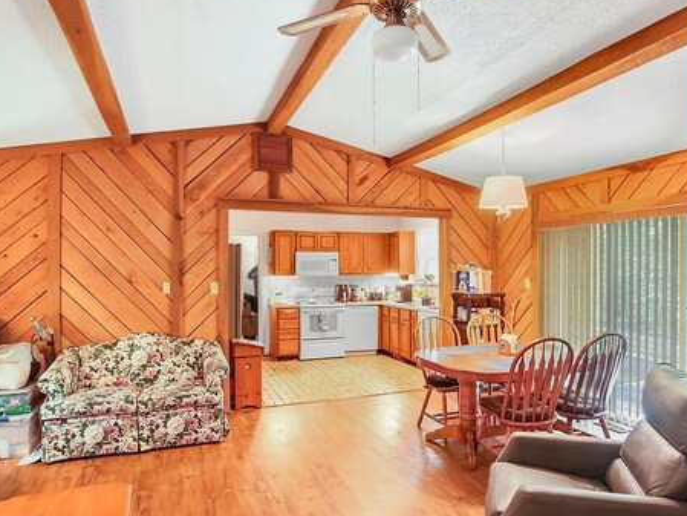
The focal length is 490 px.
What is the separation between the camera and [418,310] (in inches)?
269

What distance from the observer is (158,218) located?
470cm

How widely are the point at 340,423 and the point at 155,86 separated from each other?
310cm

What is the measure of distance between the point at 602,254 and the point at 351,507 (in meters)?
3.30

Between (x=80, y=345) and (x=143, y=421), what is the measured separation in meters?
1.15

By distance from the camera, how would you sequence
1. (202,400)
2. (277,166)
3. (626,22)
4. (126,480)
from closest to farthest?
(626,22) → (126,480) → (202,400) → (277,166)

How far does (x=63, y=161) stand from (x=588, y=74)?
4230 millimetres

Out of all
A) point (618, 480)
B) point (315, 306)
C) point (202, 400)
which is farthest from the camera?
point (315, 306)

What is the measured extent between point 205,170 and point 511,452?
3.79 m

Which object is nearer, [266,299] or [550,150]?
[550,150]

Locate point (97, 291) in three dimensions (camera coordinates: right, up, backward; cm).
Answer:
(-222, -31, -449)

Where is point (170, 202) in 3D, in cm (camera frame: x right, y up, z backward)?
(-164, 52, -474)

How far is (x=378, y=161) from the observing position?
18.3ft

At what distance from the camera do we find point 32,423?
3778 millimetres

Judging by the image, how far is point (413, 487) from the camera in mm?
3037

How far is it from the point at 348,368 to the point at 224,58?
467 centimetres

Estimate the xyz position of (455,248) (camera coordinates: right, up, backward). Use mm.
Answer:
(1357, 104, -5873)

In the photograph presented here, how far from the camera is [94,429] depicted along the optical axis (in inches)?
143

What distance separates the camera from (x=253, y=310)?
816 centimetres

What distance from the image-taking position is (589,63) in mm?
2890

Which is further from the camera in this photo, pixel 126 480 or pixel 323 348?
pixel 323 348

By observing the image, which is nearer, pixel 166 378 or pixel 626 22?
pixel 626 22

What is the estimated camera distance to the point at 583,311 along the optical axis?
15.5ft
